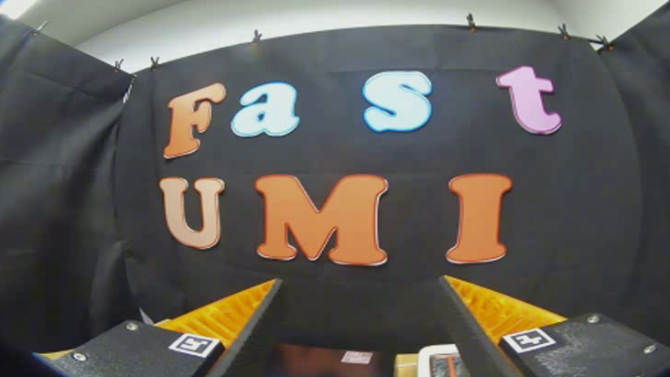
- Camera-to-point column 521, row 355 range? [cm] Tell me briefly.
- About 6.4 centimetres from the camera.
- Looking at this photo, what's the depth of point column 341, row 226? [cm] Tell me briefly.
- Estimated at 77.1 centimetres.
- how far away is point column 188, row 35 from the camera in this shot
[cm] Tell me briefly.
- Looks like 152.3 centimetres.
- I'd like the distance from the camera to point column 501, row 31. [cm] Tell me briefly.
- Looks like 73.8 centimetres.
